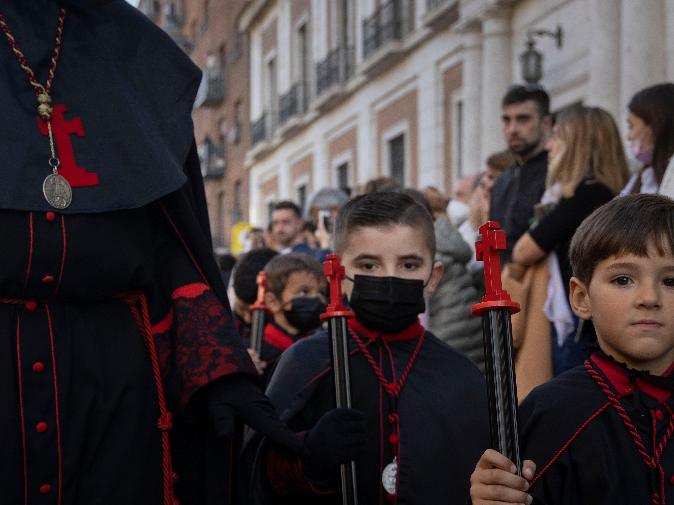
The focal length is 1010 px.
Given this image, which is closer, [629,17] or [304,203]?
[629,17]

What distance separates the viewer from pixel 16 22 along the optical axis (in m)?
2.36

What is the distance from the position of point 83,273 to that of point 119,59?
2.13ft

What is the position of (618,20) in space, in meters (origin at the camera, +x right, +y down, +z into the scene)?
(2.93, -2.43, 10.65)

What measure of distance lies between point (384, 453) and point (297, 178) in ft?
74.5

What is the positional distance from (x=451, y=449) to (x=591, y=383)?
730 millimetres

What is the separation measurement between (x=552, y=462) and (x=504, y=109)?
11.7 ft

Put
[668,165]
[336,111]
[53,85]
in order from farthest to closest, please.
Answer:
1. [336,111]
2. [668,165]
3. [53,85]

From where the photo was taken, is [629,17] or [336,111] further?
[336,111]

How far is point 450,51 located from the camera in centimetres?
1592

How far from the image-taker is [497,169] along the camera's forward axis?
6858mm

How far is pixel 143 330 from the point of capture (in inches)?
91.3

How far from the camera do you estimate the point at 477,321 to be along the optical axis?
5.14 m

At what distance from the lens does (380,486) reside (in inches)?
108

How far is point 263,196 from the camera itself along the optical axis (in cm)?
2906

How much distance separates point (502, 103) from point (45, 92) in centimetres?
564

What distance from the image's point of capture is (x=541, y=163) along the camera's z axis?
5.32m

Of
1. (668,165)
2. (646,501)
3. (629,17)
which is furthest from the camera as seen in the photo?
(629,17)

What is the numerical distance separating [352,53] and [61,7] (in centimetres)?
1894

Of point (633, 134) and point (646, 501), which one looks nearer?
point (646, 501)

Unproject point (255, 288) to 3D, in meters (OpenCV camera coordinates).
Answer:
(-0.46, 0.20, 5.61)

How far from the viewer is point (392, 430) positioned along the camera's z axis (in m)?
2.78

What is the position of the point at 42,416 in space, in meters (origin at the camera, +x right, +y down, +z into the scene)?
(-0.62, 0.35, 2.10)
